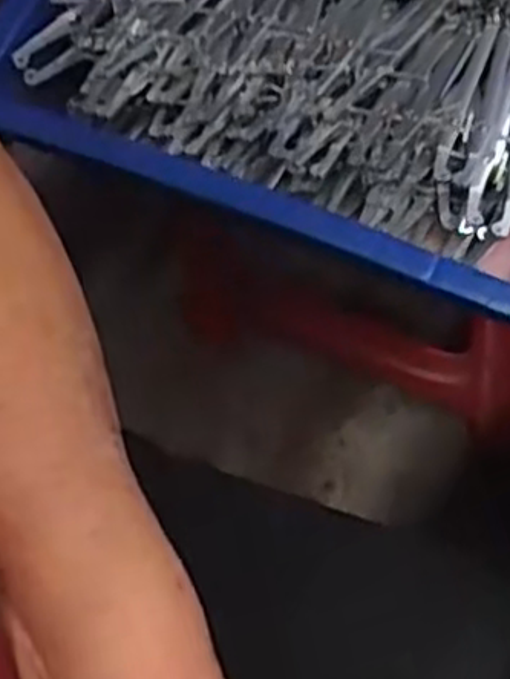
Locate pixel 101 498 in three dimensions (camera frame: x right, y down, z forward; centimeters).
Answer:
(-3.5, 3.6, 24.5)

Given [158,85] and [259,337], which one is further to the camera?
[259,337]

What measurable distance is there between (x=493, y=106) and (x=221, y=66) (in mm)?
123

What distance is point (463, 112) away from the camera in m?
0.428

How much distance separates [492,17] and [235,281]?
0.614 m

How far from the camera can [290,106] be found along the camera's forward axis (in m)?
0.437

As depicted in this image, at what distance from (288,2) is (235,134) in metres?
0.069

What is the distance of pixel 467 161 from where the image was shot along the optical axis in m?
0.415

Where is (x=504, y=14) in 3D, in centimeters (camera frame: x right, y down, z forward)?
(12.0, -15.7, 46.9)

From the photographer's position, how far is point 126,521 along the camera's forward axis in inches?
9.61

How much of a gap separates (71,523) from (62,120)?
0.855 ft

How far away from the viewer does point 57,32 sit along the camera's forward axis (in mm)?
474

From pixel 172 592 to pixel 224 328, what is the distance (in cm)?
86.8

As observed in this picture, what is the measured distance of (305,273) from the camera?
995 millimetres

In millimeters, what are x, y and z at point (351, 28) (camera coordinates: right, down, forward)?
(45, -145, 458)

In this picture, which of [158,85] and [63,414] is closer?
[63,414]

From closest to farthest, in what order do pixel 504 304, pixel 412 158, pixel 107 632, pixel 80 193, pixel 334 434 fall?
pixel 107 632, pixel 504 304, pixel 412 158, pixel 80 193, pixel 334 434

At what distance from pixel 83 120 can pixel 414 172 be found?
0.149 m

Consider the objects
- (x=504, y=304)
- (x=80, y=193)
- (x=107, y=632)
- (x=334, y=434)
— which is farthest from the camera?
(x=334, y=434)

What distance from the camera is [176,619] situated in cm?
23.6

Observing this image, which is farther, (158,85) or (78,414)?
(158,85)

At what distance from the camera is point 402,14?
1.528ft

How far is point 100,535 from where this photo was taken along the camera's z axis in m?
0.240
